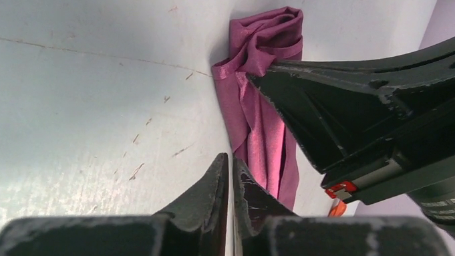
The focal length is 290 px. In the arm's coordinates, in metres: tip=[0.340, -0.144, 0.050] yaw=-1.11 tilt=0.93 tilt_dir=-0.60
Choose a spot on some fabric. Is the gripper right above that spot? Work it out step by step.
Fabric: pixel (264, 41)
Spot straight below the gripper: (176, 138)
Offset right in the picture ≈ 0.069 m
Offset up in the picture ≈ 0.049 m
Picture right, in the arm's axes = (cos(yaw), sin(yaw)) = (cos(-1.11), sin(-1.11)) = (0.445, -0.896)
Picture up, in the arm's axes = (-sin(yaw), cos(yaw)) = (0.896, 0.445)
Move = offset right × picture right + offset up × picture up = 0.069 × (0.445, -0.896) + 0.049 × (0.896, 0.445) = (0.075, -0.040) m
Goal = tip + move = (0.340, -0.144) + (0.075, -0.040) = (0.415, -0.184) m
Length of the move = √(0.075² + (-0.040)²) = 0.085 m
Lined up (within 0.02 m)? 0.085 ≥ 0.02, so no
